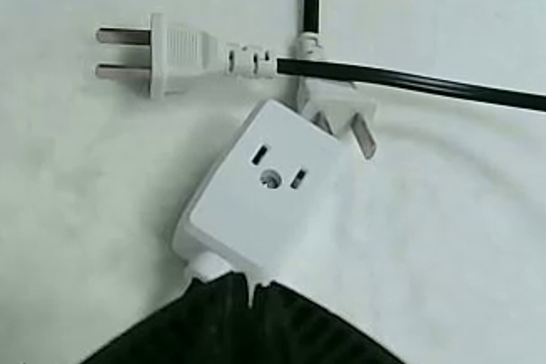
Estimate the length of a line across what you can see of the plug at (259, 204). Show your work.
Physical size: about 3.1 cm
Edges: (209, 173), (303, 231)
Size in pixels = sqrt((303 - 209)^2 + (231 - 173)^2) = 110 px
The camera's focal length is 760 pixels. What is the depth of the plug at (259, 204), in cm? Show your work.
Distance from the camera = focal length * physical size / size in pixels = 760 * 3.1 / 110 = 21.4 cm
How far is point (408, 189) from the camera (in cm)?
25.2
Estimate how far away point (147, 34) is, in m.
0.23
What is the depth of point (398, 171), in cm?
25.4
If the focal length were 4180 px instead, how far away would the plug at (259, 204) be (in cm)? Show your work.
Distance from the camera = focal length * physical size / size in pixels = 4180 * 3.1 / 110 = 117.8 cm
